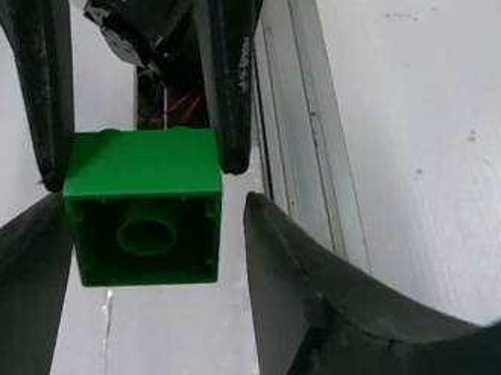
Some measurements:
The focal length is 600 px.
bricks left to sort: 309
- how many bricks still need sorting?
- there are 309 bricks left to sort.
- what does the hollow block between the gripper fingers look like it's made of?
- hard, shiny plastic
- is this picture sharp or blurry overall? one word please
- blurry
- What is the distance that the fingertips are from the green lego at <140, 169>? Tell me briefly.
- The straight-line distance between the gripper tips and the green lego at <140, 169> is 25 millimeters.
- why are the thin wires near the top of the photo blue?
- they're actually red, not blue.
